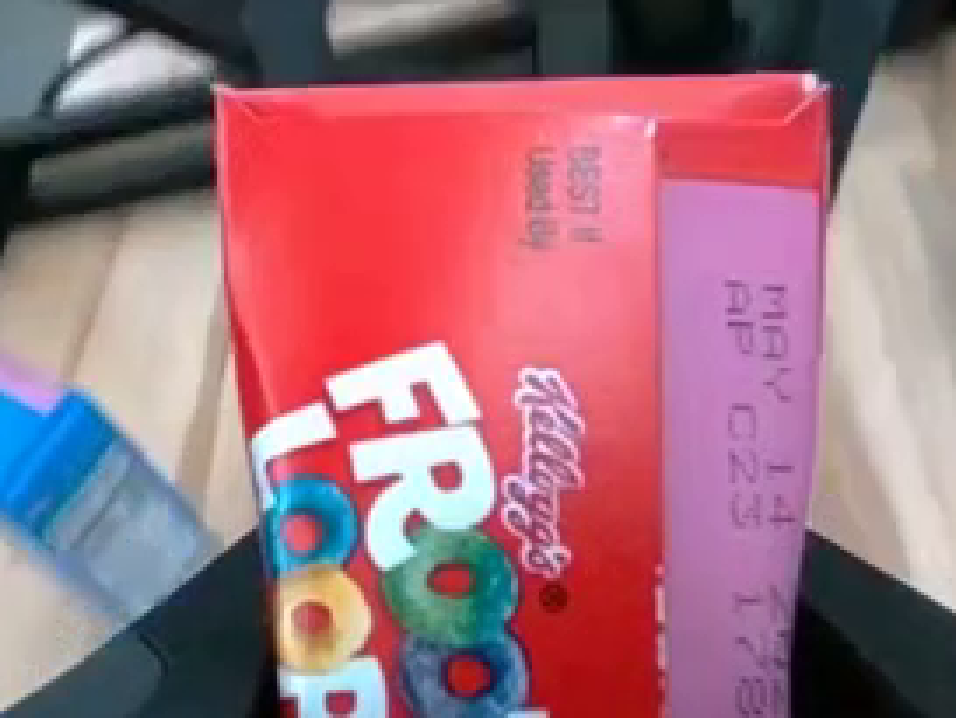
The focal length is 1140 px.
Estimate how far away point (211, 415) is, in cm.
49.5
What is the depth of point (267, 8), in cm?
17.9
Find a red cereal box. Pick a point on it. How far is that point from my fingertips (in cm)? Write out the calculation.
Where the fingertips would meet: pixel (511, 548), depth ≈ 10.9 cm
Red cereal box: pixel (527, 246), depth ≈ 7.0 cm
Forward = object depth − fingertip depth = 7.0 − 10.9 = -3.9 cm
Right of the fingertips ≈ -0.3 cm
Down from the fingertips ≈ -2.5 cm
Distance = √(forward² + right² + down²) = √((-3.9)² + (-0.3)² + (-2.5)²) = 4.6 cm
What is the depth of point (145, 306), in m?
0.550
